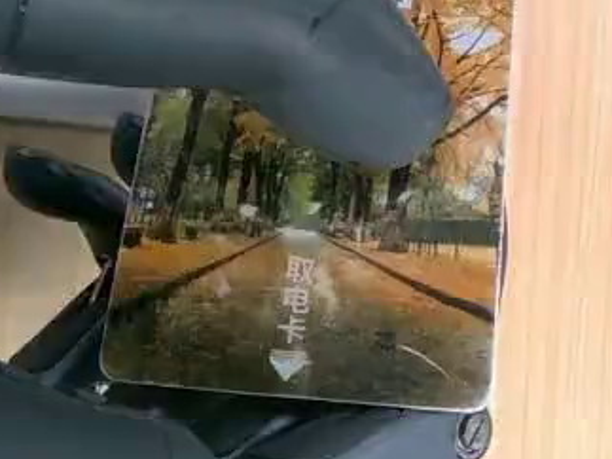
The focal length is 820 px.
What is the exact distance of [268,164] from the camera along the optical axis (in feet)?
0.397

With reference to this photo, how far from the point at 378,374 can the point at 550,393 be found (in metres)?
0.156

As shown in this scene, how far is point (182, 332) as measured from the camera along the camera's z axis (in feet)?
0.378

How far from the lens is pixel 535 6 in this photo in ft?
0.765

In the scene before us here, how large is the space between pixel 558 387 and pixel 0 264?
16.2 cm

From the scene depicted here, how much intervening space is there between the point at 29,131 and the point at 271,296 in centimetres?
9.6

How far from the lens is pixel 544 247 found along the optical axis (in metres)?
0.242

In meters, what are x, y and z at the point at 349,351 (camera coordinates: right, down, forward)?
(0.006, 0.017, 0.113)

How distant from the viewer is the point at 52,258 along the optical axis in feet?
0.628

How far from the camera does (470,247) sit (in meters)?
0.116

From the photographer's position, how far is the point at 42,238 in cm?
19.1

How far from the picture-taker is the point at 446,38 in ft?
0.405

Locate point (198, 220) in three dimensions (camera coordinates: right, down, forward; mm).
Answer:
(-15, -1, 120)

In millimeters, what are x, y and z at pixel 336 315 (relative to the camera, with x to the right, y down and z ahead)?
(5, 12, 114)

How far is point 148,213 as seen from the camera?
0.121 meters

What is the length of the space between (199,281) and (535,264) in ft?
0.488
